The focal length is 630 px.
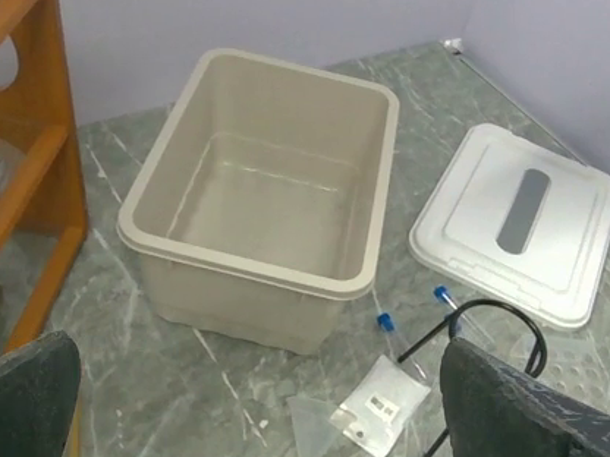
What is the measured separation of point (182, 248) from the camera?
1.629ft

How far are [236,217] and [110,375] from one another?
23.5 centimetres

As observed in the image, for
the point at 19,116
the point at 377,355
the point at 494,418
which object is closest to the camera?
the point at 494,418

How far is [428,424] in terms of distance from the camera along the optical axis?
591mm

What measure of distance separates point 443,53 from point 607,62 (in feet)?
0.82

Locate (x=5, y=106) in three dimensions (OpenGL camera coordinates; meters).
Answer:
(-0.258, 0.105, -0.540)

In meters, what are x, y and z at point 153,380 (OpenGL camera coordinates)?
(-0.141, -0.140, -0.573)

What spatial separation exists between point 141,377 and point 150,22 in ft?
1.37

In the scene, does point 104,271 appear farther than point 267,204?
No

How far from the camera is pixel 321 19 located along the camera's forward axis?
2.941ft

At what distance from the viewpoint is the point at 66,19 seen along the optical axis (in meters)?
0.69

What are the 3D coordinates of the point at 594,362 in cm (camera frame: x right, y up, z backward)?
(29.5, -13.8, -64.7)

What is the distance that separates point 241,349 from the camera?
0.61 m

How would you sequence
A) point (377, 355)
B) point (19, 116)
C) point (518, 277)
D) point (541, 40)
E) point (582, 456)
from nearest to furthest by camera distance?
1. point (582, 456)
2. point (19, 116)
3. point (377, 355)
4. point (518, 277)
5. point (541, 40)

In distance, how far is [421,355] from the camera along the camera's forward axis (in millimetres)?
641

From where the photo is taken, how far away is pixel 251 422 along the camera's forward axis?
561 mm

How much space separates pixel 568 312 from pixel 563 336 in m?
0.03

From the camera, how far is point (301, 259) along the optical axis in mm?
697

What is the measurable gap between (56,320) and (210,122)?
0.27 m

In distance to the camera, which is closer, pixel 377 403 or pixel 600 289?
pixel 377 403

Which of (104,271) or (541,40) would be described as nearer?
(104,271)

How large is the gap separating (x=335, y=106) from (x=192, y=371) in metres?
0.33

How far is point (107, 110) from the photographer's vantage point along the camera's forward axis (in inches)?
31.60
